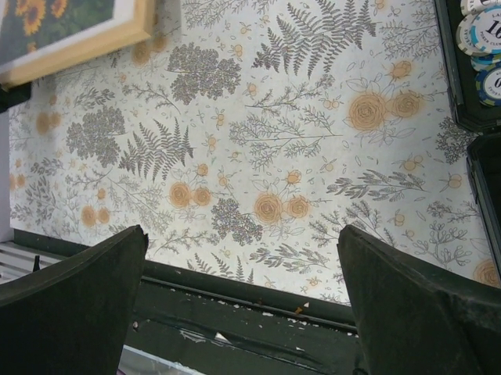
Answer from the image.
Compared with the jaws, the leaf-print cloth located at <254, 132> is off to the right.
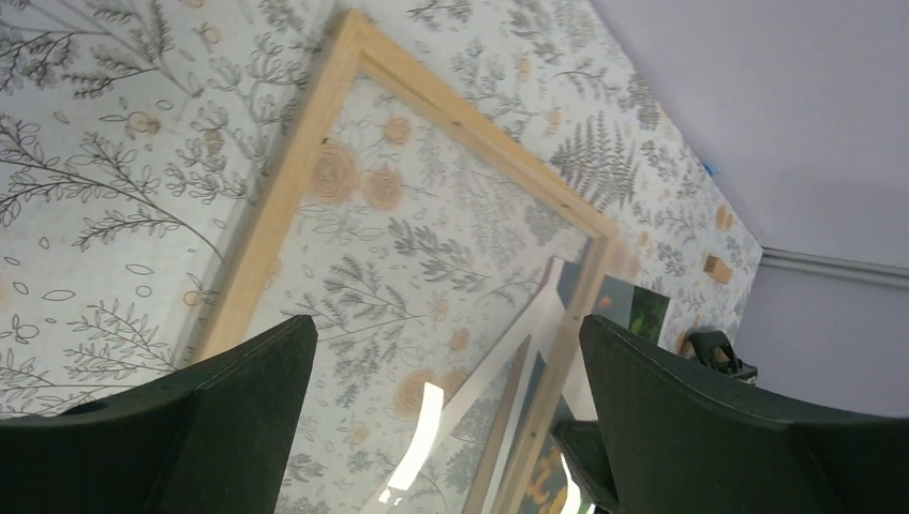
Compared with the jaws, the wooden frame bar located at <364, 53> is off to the left.
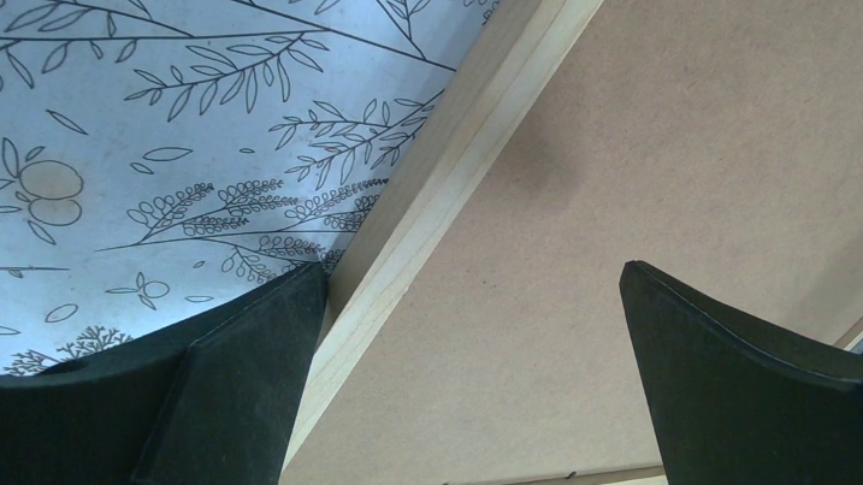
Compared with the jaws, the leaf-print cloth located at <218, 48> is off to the left.
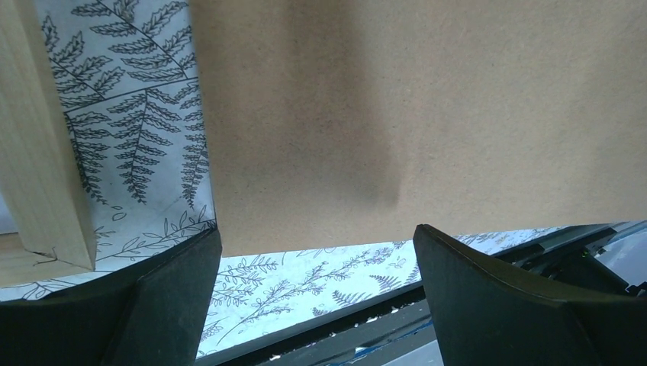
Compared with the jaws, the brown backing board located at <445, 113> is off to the right.
